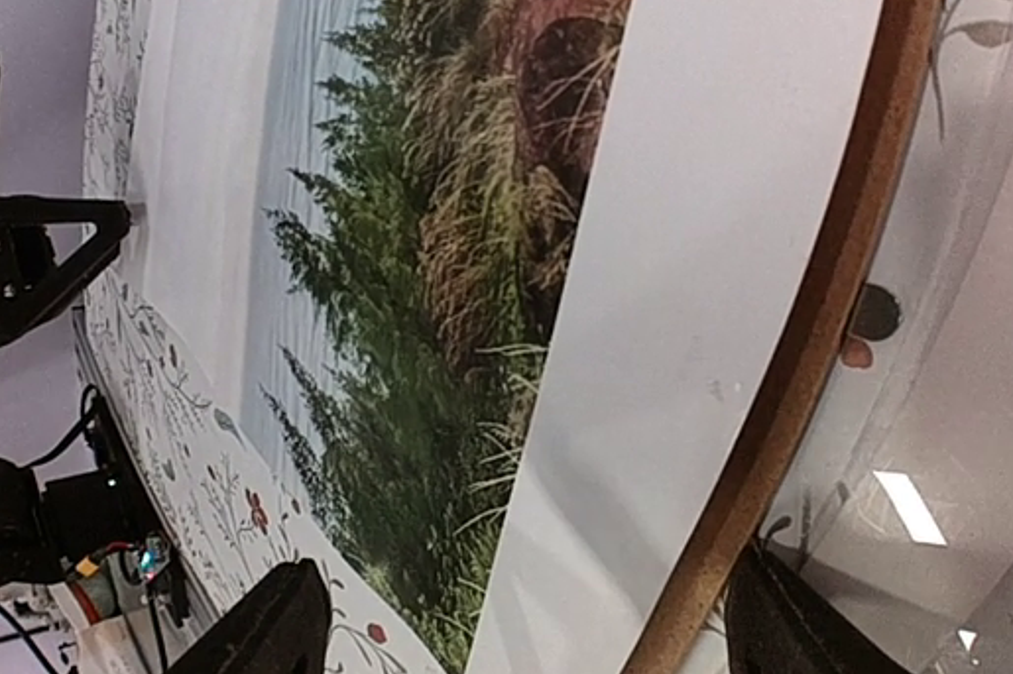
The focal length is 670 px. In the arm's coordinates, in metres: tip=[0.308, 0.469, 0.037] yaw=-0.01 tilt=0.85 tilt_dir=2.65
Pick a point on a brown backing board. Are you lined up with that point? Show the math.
Brown backing board: at (793, 384)
Spot straight below the gripper: (598, 553)
Offset right in the picture ≈ 0.031 m
Offset up in the picture ≈ 0.034 m
Picture right, in the arm's axes = (cos(yaw), sin(yaw)) = (cos(-0.01), sin(-0.01)) = (1.000, -0.010)
Picture up, in the arm's axes = (-sin(yaw), cos(yaw)) = (0.010, 1.000)
Move = offset right × picture right + offset up × picture up = 0.031 × (1.000, -0.010) + 0.034 × (0.010, 1.000) = (0.031, 0.034) m
Goal = tip + move = (0.308, 0.469) + (0.031, 0.034) = (0.339, 0.503) m
Length of the move = √(0.031² + 0.034²) = 0.046 m
Lined up (within 0.02 m)? 0.046 ≥ 0.02, so no
